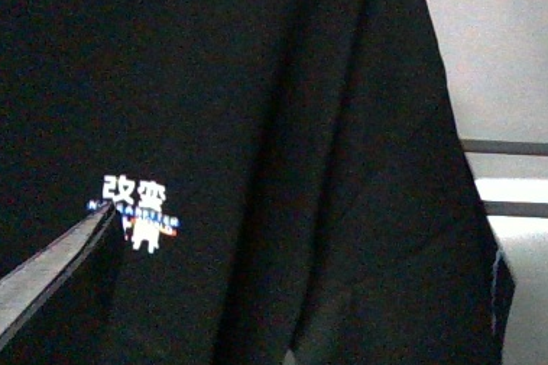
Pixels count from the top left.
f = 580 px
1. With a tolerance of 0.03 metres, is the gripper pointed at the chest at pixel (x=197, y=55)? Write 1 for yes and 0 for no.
0
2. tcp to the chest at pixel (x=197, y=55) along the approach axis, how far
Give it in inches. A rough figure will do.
6 inches
